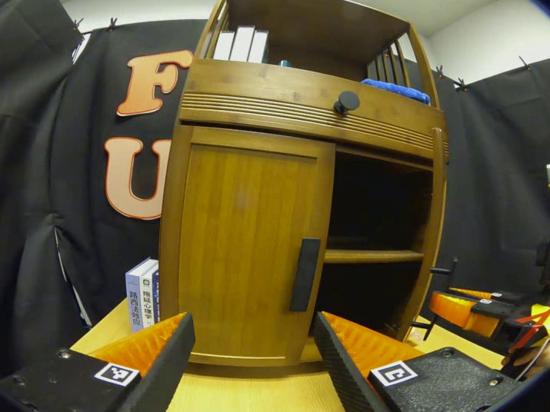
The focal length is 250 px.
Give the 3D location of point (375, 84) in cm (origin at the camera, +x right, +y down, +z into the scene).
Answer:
(22.7, -30.0, 45.1)

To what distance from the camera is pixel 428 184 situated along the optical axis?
491 millimetres

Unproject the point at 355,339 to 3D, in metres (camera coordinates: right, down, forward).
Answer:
(0.046, 0.084, 0.112)

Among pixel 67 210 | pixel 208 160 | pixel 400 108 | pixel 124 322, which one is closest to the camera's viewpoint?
pixel 208 160

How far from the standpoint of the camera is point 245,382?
17.05 inches

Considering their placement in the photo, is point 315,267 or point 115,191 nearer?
point 315,267

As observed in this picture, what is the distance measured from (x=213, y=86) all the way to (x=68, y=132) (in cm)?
71.8

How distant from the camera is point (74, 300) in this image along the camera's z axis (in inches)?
27.06

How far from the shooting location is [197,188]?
1.210 ft

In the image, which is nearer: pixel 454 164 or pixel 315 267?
pixel 315 267

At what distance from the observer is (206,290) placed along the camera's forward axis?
1.251ft

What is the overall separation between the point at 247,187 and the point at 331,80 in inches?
11.24

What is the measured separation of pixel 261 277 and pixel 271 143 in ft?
0.822

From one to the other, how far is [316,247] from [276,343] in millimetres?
242

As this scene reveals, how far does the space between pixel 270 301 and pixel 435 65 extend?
1518mm

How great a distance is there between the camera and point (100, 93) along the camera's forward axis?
674 mm

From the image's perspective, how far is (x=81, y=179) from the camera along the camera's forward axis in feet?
2.312

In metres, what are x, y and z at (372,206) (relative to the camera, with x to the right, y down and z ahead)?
(0.320, 0.003, 0.760)

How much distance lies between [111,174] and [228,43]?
0.628 m

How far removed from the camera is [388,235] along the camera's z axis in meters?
0.653

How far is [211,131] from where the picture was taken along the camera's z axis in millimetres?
365

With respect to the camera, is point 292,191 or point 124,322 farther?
point 124,322

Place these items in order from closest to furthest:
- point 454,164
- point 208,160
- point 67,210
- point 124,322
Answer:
point 208,160 < point 124,322 < point 67,210 < point 454,164
